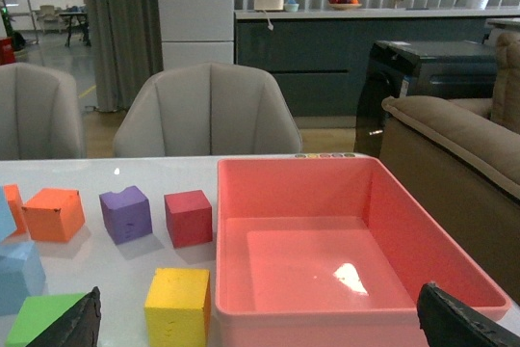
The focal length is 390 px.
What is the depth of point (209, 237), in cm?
57.4
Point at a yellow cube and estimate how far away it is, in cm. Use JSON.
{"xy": [176, 307], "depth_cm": 37.4}
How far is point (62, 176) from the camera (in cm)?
81.0
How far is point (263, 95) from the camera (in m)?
1.03
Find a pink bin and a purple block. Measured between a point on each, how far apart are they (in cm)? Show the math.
Pink bin: at (328, 253), depth ≈ 54.5 cm
Purple block: at (127, 218), depth ≈ 56.8 cm
Offset in the image plane ≈ 29.5 cm
Depth offset = 56.8 − 54.5 = 2.3 cm
Straight-line distance = √(offset in the image plane² + depth offset²) = √(29.5² + 2.3²) = 29.6 cm
